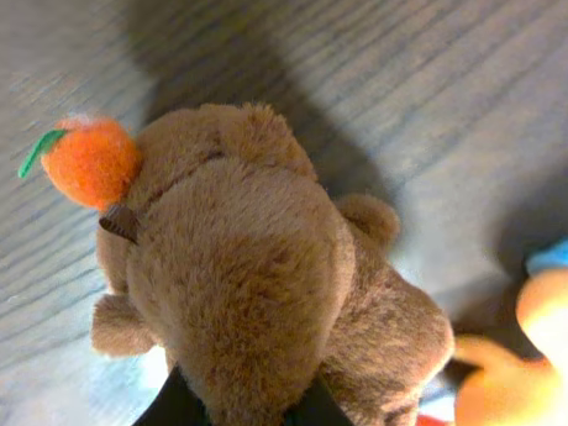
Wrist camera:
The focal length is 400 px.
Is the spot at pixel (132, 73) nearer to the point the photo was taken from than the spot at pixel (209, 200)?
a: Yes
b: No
b
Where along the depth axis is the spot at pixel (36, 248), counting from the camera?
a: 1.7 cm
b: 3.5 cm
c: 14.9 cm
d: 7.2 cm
c
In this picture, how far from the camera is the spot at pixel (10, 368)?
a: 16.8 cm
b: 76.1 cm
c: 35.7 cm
a
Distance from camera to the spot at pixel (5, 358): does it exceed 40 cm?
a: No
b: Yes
a
